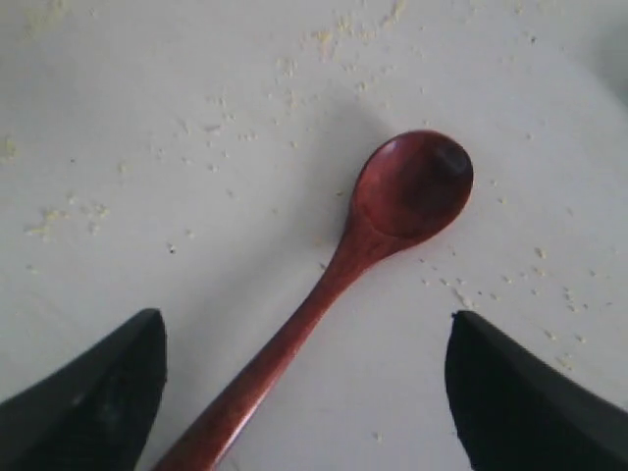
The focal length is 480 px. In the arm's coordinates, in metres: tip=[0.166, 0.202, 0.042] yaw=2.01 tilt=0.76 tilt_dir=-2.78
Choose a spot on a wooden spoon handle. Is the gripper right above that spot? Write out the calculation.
Wooden spoon handle: at (279, 354)
Where the gripper would land: (294, 365)
Gap right in the image ≈ -0.005 m
Gap up in the image ≈ 0.003 m
Image right, in the arm's axes = (cos(yaw), sin(yaw)) = (cos(2.01), sin(2.01)) = (-0.425, 0.905)
Image up, in the arm's axes = (-sin(yaw), cos(yaw)) = (-0.905, -0.425)
Move = gap right * image right + gap up * image up = -0.005 * (-0.425, 0.905) + 0.003 * (-0.905, -0.425) = (-0.001, -0.006) m
New position = tip + move = (0.166, 0.202) + (-0.001, -0.006) = (0.165, 0.196) m
Distance to move = sqrt((-0.001)^2 + (-0.006)^2) = 0.006 m
Lined up (within 0.02 m)? 0.006 < 0.02, so yes
